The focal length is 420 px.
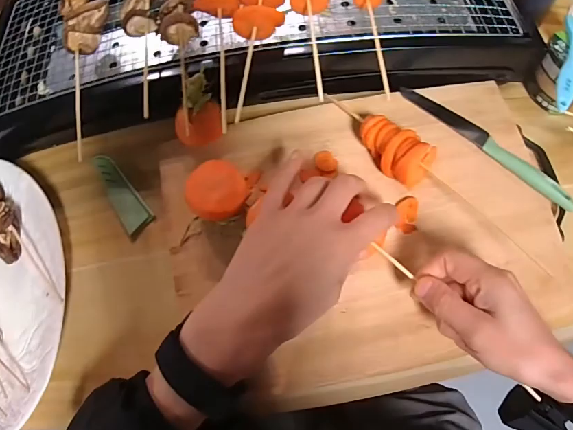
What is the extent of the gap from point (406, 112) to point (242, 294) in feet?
0.779

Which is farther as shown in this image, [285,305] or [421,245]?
[421,245]

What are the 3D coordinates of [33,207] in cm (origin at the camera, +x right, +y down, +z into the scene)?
(-25.0, -1.2, 36.3)

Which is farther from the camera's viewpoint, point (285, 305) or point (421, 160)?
point (421, 160)

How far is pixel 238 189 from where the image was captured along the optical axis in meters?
0.334

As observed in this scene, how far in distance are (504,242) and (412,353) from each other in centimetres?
12.5

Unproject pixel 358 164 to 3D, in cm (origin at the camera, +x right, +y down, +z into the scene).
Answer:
(6.2, -4.4, 36.4)

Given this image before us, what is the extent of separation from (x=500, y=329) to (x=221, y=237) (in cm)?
22.4

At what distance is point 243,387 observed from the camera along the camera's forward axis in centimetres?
25.0

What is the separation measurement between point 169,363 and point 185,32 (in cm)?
27.7

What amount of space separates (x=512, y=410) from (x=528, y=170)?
0.690 ft

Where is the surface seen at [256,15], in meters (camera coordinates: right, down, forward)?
(-0.028, -0.172, 0.336)

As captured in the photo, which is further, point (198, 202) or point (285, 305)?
point (198, 202)

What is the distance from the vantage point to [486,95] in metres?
0.375

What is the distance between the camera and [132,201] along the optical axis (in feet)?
1.233

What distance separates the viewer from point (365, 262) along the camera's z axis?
1.082 feet

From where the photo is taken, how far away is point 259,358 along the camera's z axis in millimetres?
235

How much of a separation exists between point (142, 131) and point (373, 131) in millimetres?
228

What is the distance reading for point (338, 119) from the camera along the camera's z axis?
0.372m

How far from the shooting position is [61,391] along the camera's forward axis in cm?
32.6

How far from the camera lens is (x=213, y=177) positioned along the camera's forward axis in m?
0.329
